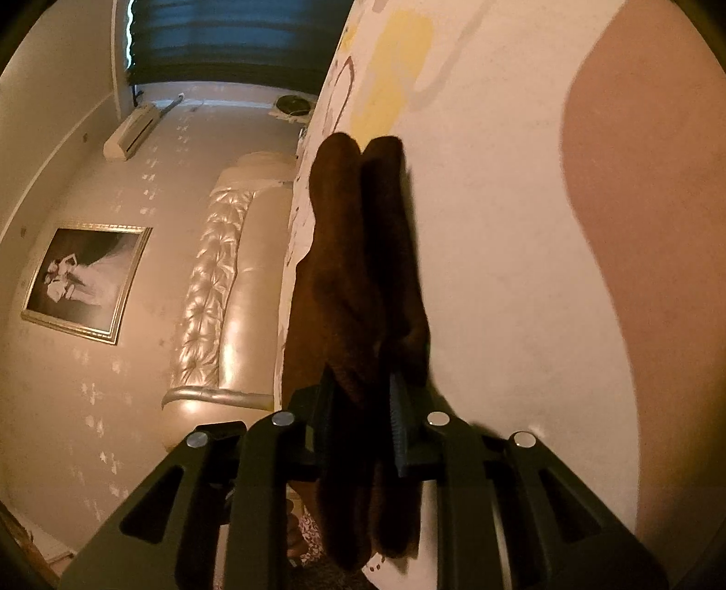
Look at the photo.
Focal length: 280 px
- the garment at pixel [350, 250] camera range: 128 millimeters
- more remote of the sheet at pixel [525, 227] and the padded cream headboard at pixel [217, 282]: the padded cream headboard
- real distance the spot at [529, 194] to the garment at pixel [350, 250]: 82 millimeters
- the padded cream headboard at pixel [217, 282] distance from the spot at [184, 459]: 1461 millimeters
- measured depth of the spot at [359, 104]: 281 millimeters
